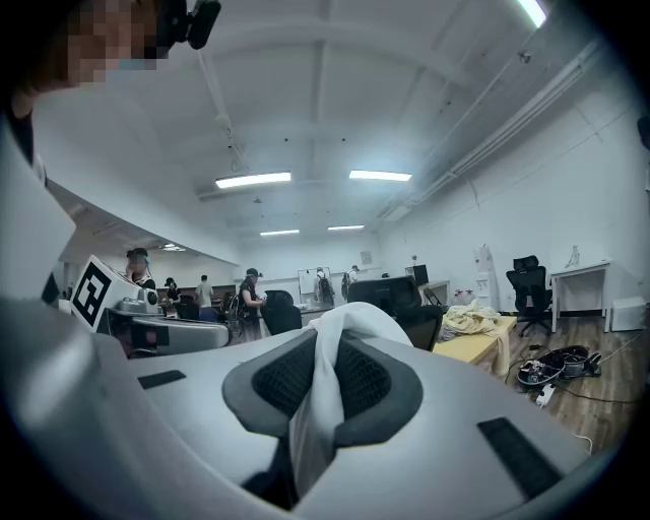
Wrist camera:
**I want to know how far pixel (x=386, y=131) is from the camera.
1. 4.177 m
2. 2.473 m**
2

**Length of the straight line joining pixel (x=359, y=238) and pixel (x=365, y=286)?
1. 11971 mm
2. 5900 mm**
2

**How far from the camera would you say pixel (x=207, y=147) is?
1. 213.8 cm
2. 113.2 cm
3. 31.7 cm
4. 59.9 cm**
1

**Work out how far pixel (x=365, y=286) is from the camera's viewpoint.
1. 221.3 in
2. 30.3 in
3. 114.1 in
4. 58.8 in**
2

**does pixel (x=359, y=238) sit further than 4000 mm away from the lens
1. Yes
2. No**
1

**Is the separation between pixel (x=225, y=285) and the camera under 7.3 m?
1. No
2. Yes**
2

